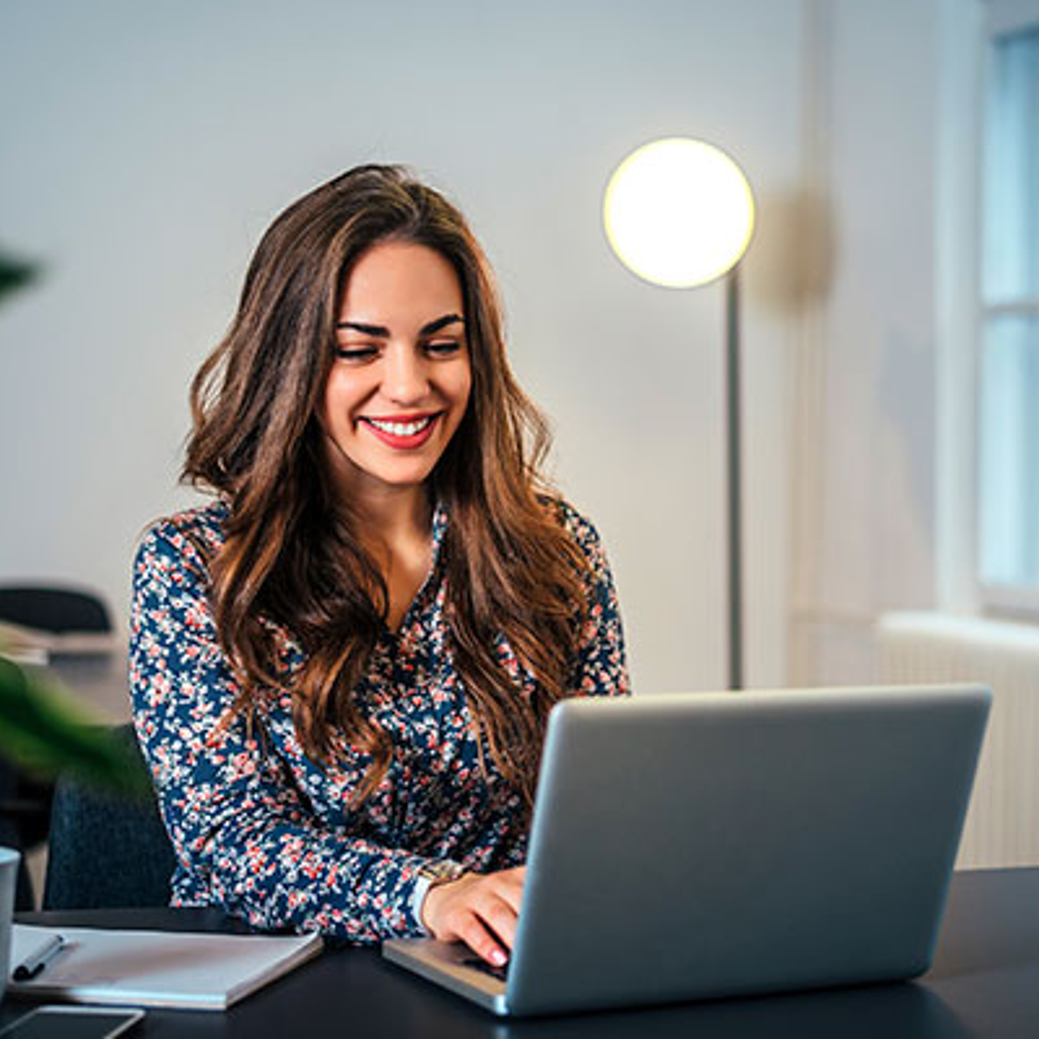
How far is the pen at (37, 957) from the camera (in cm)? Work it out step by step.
Opposite edges: (15, 981), (65, 938)
Physical size across the view ≈ 4.8 cm
Size in the image = √((65 - 15)² + (981 - 938)²) = 66 px
Focal length ≈ 1680 px
Depth = focal length · physical size / size in the image = 1680 · 4.8 / 66 = 122.2 cm
